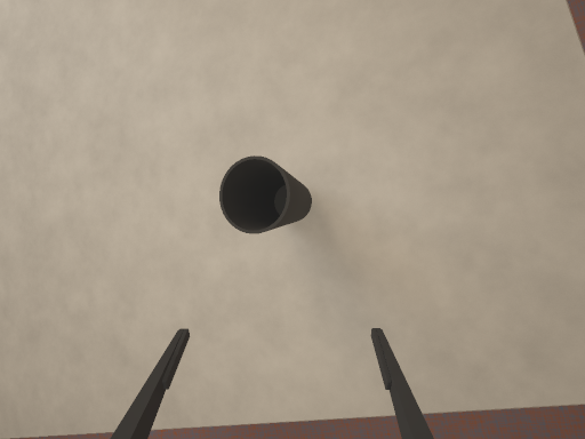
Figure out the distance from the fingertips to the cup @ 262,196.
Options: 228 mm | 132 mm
228 mm
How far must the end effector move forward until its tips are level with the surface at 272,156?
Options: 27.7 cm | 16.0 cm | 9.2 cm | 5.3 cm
27.7 cm
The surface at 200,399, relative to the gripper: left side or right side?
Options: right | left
left
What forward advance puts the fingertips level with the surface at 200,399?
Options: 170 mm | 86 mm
170 mm
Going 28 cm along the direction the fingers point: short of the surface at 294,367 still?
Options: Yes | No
No
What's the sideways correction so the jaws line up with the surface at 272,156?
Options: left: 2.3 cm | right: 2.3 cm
left: 2.3 cm
